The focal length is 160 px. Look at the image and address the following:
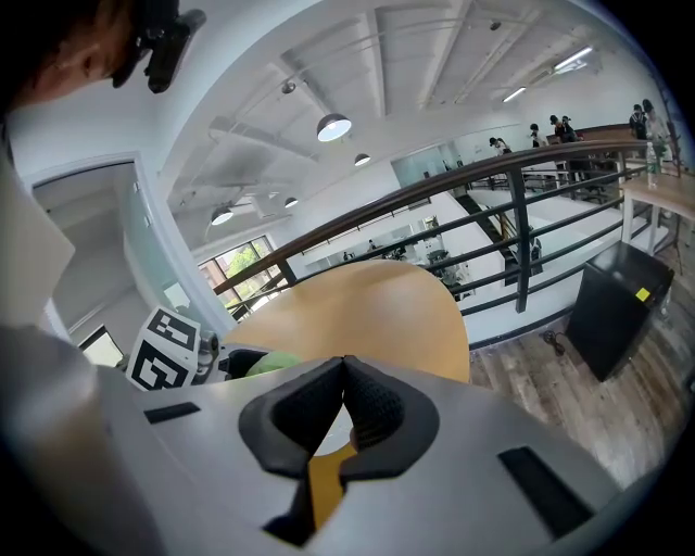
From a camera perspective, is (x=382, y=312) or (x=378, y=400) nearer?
(x=378, y=400)

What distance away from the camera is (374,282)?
1.748ft

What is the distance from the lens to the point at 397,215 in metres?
5.483

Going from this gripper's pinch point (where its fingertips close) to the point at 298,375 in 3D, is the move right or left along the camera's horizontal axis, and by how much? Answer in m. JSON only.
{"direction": "left", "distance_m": 0.019}

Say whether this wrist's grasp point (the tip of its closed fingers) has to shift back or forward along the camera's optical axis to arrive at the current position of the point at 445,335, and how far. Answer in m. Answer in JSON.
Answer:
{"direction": "forward", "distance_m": 0.134}

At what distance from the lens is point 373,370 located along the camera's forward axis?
0.272 ft

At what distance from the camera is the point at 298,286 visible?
91.9 centimetres

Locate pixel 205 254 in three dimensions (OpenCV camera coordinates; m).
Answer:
(-3.631, -0.448, 3.467)

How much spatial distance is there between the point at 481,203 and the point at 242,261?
788.7cm

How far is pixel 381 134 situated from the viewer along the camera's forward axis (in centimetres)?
440.2

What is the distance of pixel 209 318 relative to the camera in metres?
1.017

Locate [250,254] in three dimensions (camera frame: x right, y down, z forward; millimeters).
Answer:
(-3373, -610, 5277)

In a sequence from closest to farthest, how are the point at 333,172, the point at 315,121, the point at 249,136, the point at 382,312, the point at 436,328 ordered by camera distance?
1. the point at 436,328
2. the point at 382,312
3. the point at 249,136
4. the point at 315,121
5. the point at 333,172

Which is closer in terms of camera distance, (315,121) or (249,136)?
(249,136)

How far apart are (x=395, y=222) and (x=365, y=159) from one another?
2.370 metres

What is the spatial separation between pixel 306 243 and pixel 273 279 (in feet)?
16.300

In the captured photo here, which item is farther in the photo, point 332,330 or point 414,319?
point 332,330

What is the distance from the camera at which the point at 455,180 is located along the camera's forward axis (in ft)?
1.881

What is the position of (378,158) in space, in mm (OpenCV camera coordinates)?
(1110, -3910, 4898)

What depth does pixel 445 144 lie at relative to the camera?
4.426m

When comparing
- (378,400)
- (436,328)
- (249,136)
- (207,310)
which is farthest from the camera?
(249,136)

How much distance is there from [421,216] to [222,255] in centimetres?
674.0

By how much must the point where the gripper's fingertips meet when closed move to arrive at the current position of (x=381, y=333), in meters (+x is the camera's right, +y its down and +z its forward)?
(0.080, 0.073, 0.211)

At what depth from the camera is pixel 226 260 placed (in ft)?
14.916

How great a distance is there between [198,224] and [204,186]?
1021 mm

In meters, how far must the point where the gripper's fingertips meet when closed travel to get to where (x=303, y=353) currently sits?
0.311

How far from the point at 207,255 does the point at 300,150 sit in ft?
12.973
